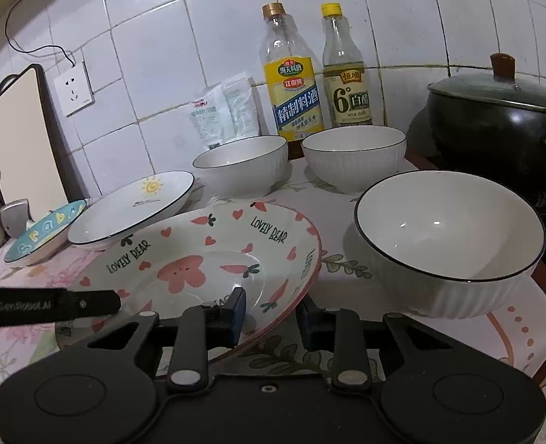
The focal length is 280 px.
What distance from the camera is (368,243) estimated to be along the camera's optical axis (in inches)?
5.10

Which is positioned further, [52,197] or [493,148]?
[52,197]

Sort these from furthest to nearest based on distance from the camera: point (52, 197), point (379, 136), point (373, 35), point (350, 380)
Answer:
point (52, 197) → point (373, 35) → point (379, 136) → point (350, 380)

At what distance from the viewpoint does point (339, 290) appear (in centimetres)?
18.7

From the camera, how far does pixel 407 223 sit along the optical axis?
18.4 centimetres

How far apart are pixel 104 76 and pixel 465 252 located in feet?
1.979

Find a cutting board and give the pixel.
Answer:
(18, 136)

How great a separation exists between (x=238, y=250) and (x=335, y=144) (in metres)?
0.204

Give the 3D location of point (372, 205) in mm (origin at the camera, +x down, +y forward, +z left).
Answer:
(-11, 173, -63)

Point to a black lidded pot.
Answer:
(501, 121)

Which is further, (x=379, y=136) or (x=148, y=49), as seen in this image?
(x=148, y=49)

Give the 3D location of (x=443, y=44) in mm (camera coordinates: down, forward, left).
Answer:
(-336, 381, -320)

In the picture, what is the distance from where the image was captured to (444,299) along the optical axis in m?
0.106

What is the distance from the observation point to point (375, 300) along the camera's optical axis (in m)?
0.170

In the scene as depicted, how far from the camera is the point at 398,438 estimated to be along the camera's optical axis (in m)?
0.037

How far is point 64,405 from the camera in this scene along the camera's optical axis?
0.036m

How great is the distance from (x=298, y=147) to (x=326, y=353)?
0.348m

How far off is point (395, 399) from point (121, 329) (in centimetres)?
8.0

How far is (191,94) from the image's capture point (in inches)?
17.79
